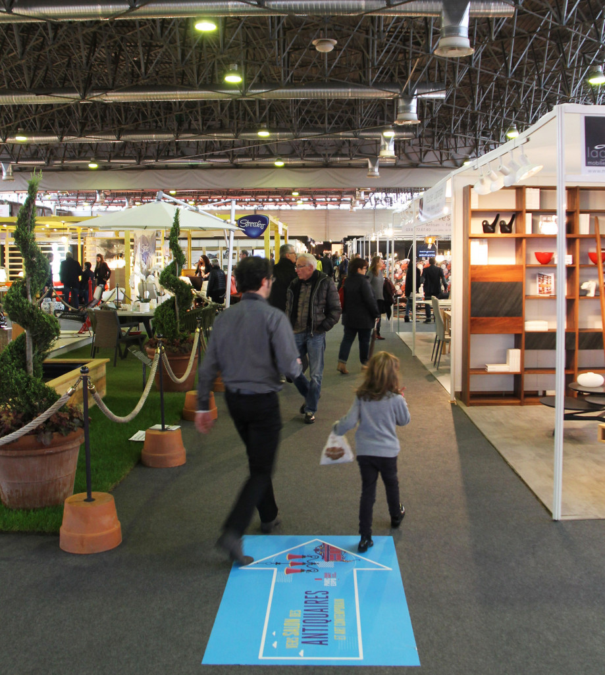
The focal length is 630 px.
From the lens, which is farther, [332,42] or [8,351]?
[332,42]

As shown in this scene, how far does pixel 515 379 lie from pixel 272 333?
480cm

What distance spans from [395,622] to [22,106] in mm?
19045

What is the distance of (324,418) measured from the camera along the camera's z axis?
6.39m

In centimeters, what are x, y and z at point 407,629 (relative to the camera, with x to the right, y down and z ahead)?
(44, 123, 267)

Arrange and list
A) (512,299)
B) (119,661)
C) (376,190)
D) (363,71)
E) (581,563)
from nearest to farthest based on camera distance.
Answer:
(119,661) < (581,563) < (512,299) < (363,71) < (376,190)

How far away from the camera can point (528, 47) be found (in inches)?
488

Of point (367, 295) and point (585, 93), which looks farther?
point (585, 93)

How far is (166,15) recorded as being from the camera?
26.9 ft

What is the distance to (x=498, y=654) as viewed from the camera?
2.51 metres

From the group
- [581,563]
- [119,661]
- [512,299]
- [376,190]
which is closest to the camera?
[119,661]

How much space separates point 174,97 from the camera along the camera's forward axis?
12.3m

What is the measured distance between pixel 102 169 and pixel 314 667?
888 inches

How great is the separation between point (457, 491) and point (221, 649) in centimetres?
226

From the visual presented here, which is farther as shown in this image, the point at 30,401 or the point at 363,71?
the point at 363,71

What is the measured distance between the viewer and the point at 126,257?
14.8 metres

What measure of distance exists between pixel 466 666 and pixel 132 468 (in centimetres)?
304

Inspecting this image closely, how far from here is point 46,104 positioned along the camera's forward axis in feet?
57.7

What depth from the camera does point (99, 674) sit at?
93.4 inches

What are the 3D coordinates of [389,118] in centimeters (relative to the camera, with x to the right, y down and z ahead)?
(245, -619, 1788)

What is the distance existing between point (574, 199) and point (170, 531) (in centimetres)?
512

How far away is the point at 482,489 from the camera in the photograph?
14.3 feet

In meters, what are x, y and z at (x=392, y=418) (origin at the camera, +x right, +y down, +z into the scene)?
(0.47, 0.42, 3.33)
